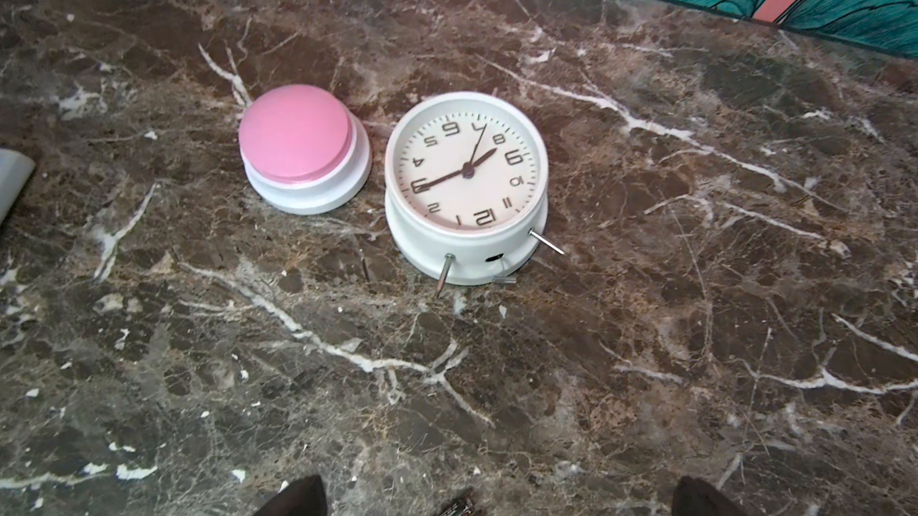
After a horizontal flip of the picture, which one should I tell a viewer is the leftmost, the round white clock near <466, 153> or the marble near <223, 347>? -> The round white clock
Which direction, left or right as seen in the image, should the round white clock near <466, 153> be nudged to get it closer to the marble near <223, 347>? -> Left
